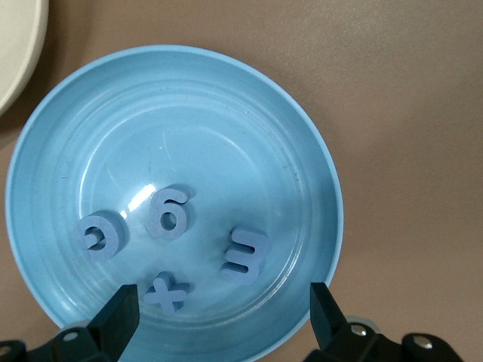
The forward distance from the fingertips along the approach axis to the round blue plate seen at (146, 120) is 3 cm.
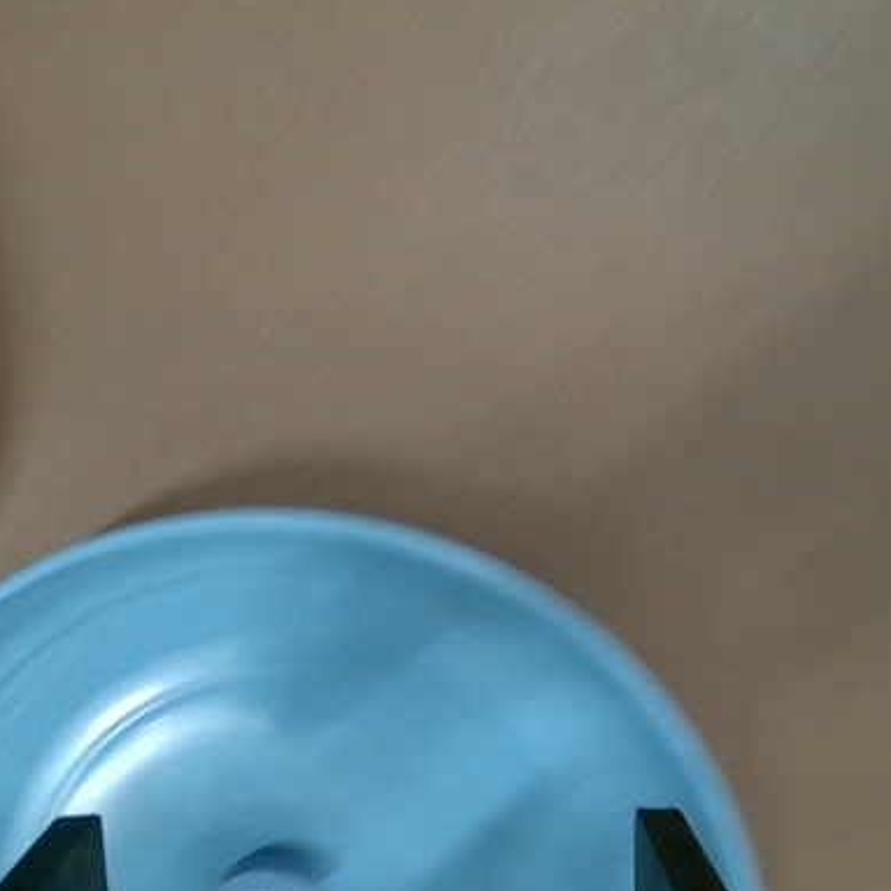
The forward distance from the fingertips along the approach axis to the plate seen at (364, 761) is 3 cm.
